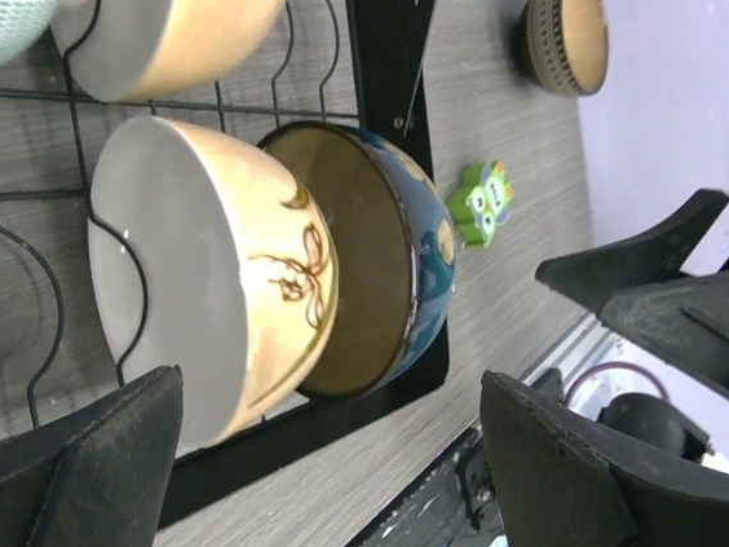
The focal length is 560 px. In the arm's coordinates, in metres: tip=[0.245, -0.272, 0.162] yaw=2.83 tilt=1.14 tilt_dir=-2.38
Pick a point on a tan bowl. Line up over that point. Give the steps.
Tan bowl: at (166, 42)
Where the gripper would land: (261, 372)
Gap right in the image ≈ -0.025 m
Gap up in the image ≈ 0.100 m
Image right, in the arm's axes = (cos(yaw), sin(yaw)) = (cos(2.83), sin(2.83)) = (-0.952, 0.307)
Image up, in the arm's axes = (-sin(yaw), cos(yaw)) = (-0.307, -0.952)
Move = gap right * image right + gap up * image up = -0.025 * (-0.952, 0.307) + 0.100 * (-0.307, -0.952) = (-0.007, -0.103) m
Target = tip + move = (0.245, -0.272) + (-0.007, -0.103) = (0.238, -0.375) m
Distance to move = sqrt((-0.007)^2 + (-0.103)^2) = 0.103 m
Lined up before moving (within 0.02 m)? 0.103 >= 0.02, so no
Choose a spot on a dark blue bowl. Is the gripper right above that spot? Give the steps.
Dark blue bowl: at (371, 189)
Where the gripper would land: (261, 372)
Gap right in the image ≈ 0.047 m
Gap up in the image ≈ 0.064 m
Image right, in the arm's axes = (cos(yaw), sin(yaw)) = (cos(2.83), sin(2.83)) = (-0.952, 0.307)
Image up, in the arm's axes = (-sin(yaw), cos(yaw)) = (-0.307, -0.952)
Move = gap right * image right + gap up * image up = 0.047 * (-0.952, 0.307) + 0.064 * (-0.307, -0.952) = (-0.064, -0.046) m
Target = tip + move = (0.245, -0.272) + (-0.064, -0.046) = (0.181, -0.318) m
Distance to move = sqrt((-0.064)^2 + (-0.046)^2) = 0.079 m
Lined up (within 0.02 m)? 0.079 >= 0.02, so no
